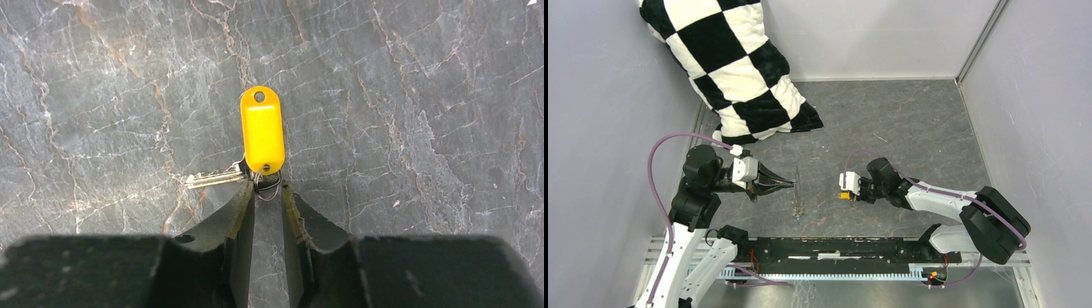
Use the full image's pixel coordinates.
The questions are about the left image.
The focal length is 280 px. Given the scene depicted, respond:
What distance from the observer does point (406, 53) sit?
16.7cm

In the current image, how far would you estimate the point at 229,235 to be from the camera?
7.8 cm

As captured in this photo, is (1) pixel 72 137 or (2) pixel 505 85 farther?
(2) pixel 505 85

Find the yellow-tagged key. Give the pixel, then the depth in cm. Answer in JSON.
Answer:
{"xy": [261, 128], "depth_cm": 14.4}

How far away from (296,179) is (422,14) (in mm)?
125

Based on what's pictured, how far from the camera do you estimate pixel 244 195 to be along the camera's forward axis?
4.70 inches

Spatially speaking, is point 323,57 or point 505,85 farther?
point 505,85

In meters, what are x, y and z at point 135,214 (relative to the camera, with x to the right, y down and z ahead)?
(-0.073, 0.032, 0.149)

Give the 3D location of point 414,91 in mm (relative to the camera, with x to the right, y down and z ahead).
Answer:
(88, -39, 170)

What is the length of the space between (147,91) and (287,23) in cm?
8.4

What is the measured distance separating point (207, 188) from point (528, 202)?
221 mm

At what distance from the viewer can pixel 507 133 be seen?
7.28 inches

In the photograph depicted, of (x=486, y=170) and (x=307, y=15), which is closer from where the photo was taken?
(x=307, y=15)

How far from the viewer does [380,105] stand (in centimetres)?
16.7

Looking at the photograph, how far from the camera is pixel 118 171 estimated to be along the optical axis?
14.5 centimetres

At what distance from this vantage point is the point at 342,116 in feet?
0.536

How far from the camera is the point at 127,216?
148 millimetres
